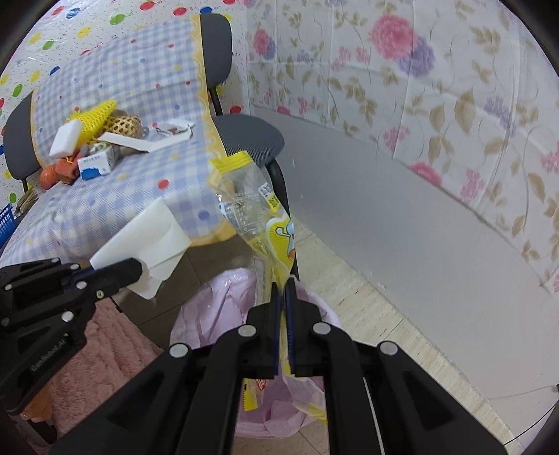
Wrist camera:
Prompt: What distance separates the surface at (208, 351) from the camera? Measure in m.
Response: 0.072 metres

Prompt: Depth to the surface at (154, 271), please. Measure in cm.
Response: 13.7 centimetres

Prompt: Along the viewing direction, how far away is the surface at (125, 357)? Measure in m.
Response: 0.181 metres

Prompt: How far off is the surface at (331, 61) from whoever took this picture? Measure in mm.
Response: 384 millimetres

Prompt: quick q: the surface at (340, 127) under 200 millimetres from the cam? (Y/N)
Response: N

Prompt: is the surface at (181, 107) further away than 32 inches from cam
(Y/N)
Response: N

